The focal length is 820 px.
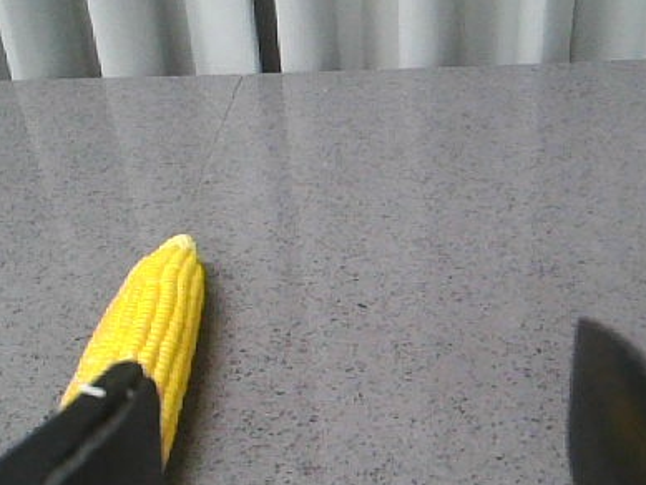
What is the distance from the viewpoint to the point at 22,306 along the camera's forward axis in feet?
1.581

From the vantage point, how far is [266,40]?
776 mm

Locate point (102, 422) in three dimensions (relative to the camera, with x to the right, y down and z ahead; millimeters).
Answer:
(-25, 20, 96)

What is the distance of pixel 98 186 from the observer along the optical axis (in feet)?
1.974

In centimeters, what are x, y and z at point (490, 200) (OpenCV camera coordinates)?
(11.4, -2.9, 54.9)

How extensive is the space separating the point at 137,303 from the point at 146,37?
17.61 inches

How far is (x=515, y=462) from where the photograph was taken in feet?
1.193

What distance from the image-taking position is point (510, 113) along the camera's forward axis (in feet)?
2.175

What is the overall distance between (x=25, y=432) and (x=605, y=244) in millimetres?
338

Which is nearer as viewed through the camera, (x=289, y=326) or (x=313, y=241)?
(x=289, y=326)

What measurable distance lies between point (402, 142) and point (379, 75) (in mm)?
141

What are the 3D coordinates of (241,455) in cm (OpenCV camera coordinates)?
(-3.6, 9.6, 37.8)

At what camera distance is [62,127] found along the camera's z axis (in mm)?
696

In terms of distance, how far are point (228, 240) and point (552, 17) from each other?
1.302 feet

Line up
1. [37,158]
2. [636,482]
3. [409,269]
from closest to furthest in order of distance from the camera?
1. [636,482]
2. [409,269]
3. [37,158]

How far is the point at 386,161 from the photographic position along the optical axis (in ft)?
1.985

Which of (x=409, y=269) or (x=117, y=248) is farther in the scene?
(x=117, y=248)

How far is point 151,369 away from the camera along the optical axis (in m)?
0.368

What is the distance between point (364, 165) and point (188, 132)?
0.160 metres

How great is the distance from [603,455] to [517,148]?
525 millimetres

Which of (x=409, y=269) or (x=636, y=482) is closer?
(x=636, y=482)

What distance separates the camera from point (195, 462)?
0.377 meters

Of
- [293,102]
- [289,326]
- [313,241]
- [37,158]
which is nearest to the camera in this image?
[289,326]
